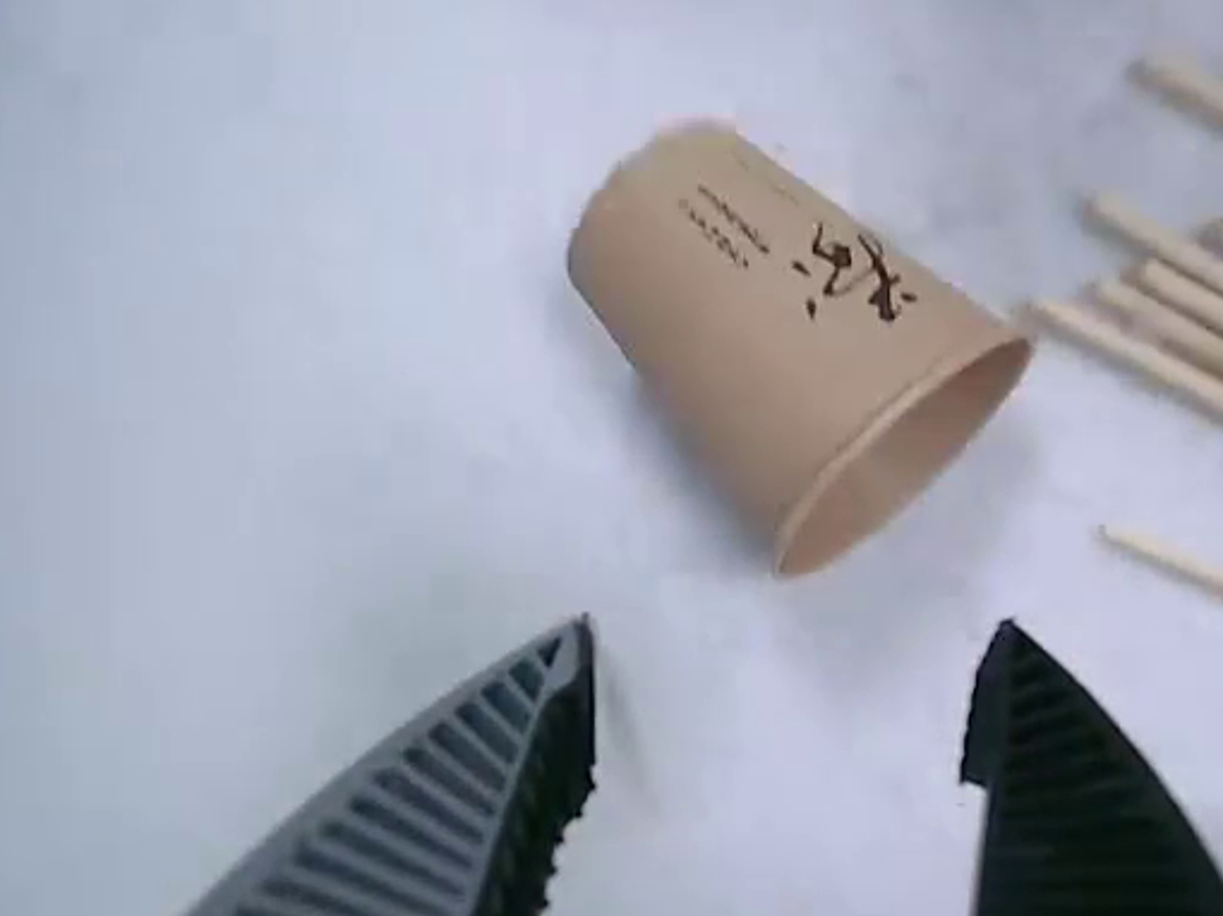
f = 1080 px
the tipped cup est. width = 61 mm.
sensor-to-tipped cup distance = 210 mm.
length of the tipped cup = 104 mm.
